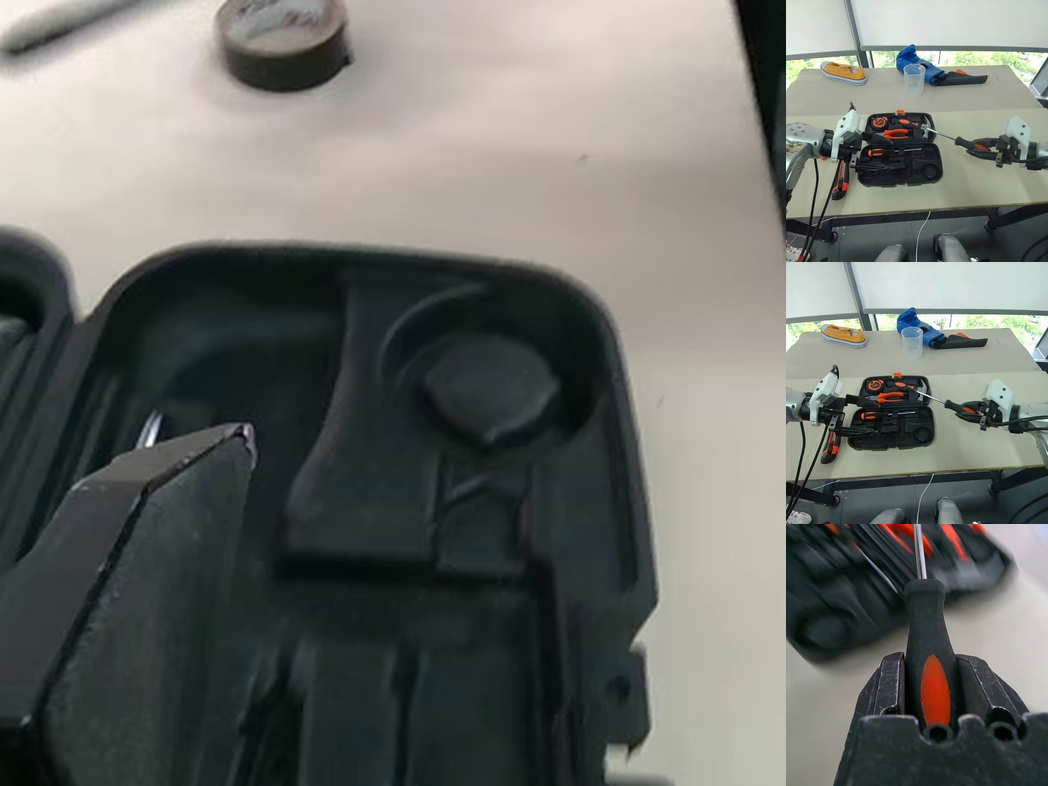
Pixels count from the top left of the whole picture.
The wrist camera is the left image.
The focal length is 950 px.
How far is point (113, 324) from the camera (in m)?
0.246
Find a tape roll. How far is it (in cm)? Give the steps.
Position in the image: (285, 39)
Edge pixels: (218, 44), (345, 31)
Apparent span = √((345 - 218)² + (44 - 31)²) = 128 px
Physical span ≈ 4.8 cm
Depth = focal length · physical span / apparent span = 950 · 4.8 / 128 = 35.6 cm
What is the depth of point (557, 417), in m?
0.245
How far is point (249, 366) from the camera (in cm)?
25.8
